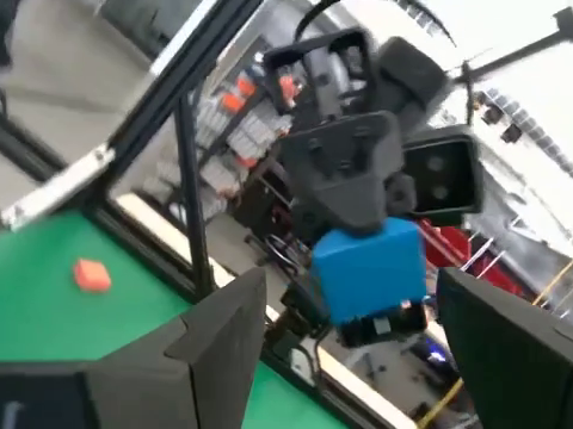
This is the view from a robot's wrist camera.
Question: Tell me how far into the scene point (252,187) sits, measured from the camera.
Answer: about 3.874m

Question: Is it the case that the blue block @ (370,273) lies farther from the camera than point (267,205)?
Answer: no

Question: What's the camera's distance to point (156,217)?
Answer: about 0.710m

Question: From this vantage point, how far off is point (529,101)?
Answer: about 3.408m

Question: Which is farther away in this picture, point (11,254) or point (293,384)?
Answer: point (293,384)

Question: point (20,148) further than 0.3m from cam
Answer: yes

